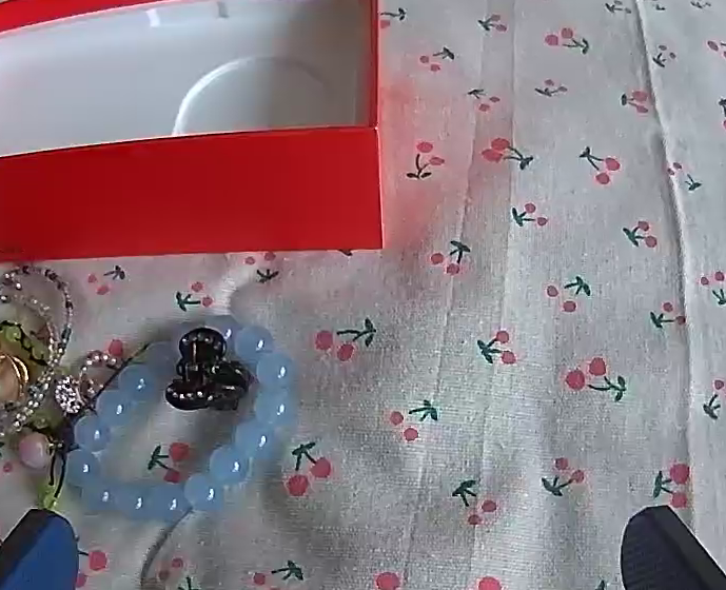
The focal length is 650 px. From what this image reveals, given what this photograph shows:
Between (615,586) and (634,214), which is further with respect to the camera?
(634,214)

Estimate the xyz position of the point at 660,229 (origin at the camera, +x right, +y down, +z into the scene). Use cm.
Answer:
(10.4, -2.4, 21.0)

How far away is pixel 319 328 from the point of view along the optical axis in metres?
0.20

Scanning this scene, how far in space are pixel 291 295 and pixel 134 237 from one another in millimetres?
57

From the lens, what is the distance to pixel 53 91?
0.704 feet

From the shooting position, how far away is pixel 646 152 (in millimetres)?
226

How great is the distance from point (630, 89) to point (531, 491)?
0.556ft

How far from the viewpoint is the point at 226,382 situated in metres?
0.19

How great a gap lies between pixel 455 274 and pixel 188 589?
0.13 metres

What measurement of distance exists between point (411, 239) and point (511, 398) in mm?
63

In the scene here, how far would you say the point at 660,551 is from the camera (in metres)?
0.09

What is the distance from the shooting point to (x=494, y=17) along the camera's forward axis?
262 mm

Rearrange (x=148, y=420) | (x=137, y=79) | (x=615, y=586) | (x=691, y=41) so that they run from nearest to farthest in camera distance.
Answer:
(x=615, y=586), (x=148, y=420), (x=137, y=79), (x=691, y=41)

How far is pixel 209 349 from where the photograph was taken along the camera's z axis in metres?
0.19

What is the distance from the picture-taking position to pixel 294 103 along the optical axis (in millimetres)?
202

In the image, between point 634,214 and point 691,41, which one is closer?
point 634,214

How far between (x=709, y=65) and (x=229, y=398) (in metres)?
0.24

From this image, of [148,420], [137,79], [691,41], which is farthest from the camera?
[691,41]

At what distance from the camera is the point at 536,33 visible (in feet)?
0.84

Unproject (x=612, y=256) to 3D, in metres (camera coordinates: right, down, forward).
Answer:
(0.084, -0.014, 0.207)

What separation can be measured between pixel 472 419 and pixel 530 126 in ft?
0.38

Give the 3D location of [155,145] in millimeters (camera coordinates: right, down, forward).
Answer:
(-57, -42, 170)

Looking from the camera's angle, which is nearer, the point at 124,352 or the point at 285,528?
the point at 285,528
